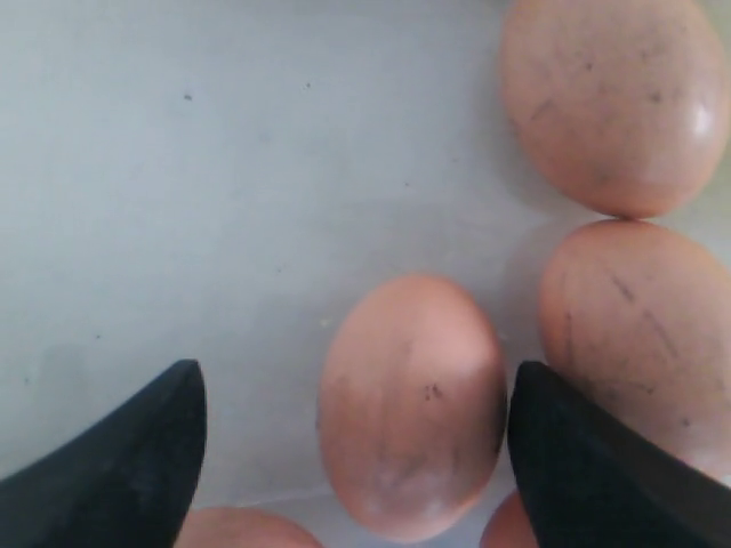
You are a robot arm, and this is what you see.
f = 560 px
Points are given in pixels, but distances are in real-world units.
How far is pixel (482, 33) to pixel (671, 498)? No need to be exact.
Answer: Around 12 cm.
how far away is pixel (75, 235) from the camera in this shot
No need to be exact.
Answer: Around 17 cm.
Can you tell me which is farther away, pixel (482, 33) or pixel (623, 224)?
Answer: Pixel (482, 33).
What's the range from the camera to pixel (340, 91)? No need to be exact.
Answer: Around 16 cm.
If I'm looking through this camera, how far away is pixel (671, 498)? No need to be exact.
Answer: Around 7 cm.
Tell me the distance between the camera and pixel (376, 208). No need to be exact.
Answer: Around 16 cm.
